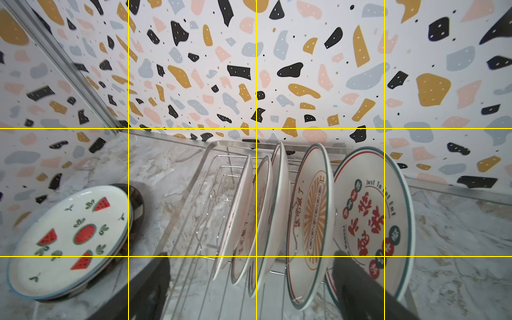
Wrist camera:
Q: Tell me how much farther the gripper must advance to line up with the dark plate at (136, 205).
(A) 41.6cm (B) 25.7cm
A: (B) 25.7cm
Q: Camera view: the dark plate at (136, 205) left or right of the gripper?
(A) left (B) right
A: (A) left
